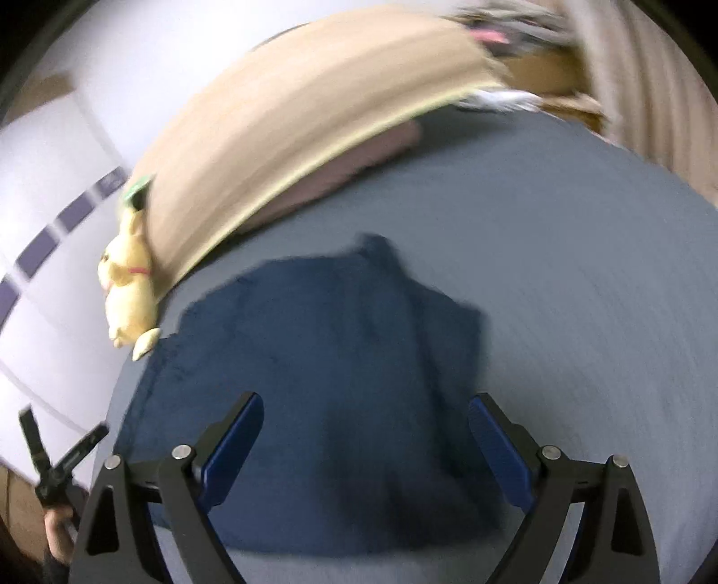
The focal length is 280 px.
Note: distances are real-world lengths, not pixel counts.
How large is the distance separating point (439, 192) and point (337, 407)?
1.120 feet

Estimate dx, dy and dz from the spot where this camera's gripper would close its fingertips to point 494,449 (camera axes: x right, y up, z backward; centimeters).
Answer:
(4.7, -1.2, 4.6)

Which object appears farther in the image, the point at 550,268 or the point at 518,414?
the point at 550,268

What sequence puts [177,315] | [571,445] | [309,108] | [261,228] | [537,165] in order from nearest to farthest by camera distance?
1. [571,445]
2. [537,165]
3. [309,108]
4. [177,315]
5. [261,228]

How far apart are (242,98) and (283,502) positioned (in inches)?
26.41

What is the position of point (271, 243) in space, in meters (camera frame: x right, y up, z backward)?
(-0.179, 0.142, -0.507)

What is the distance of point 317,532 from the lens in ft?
0.427

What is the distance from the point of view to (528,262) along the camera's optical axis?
22.8 cm

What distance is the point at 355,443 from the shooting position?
164 mm

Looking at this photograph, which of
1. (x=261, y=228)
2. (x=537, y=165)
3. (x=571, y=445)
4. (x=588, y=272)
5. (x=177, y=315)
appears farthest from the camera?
(x=261, y=228)

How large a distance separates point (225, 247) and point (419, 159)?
515 millimetres

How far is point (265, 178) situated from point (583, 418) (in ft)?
1.942

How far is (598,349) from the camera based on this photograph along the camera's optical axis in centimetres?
15.0

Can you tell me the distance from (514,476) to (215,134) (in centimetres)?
67.0

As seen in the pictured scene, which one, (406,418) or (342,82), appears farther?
(342,82)

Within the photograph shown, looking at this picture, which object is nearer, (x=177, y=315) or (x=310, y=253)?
(x=310, y=253)

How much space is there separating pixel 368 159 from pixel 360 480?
57.5 centimetres

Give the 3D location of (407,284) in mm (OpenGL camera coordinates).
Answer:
(39, 28, -240)

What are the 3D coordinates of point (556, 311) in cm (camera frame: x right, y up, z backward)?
(15.9, 0.4, -18.6)

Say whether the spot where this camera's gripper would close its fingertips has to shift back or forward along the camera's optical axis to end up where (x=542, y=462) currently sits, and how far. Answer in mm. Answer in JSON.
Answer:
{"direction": "back", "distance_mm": 67}

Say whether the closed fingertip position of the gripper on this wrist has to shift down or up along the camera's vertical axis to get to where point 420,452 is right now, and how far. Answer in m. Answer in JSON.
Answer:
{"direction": "down", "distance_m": 0.043}

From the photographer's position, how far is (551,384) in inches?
6.14

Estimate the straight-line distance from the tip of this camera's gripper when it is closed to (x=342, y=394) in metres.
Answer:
0.066

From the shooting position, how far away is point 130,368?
481 millimetres

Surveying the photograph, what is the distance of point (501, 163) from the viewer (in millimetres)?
364

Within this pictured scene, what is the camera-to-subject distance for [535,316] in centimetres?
19.3

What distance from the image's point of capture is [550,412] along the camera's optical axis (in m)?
0.145
